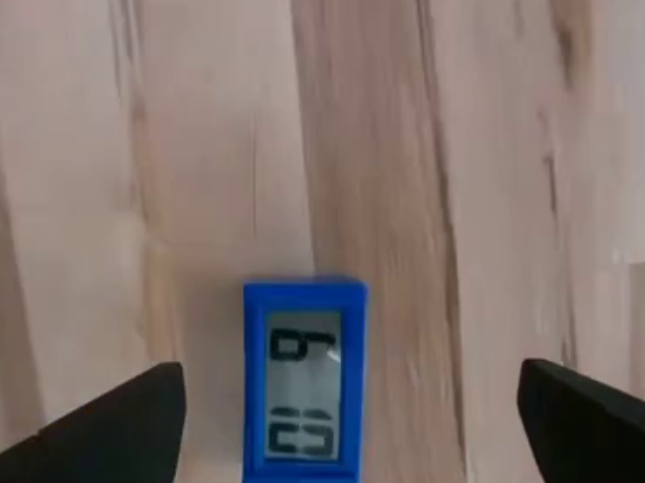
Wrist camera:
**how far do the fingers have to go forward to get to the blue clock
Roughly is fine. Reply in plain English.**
Estimated 0.05 m.

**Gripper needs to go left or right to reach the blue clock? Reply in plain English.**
The blue clock? left.

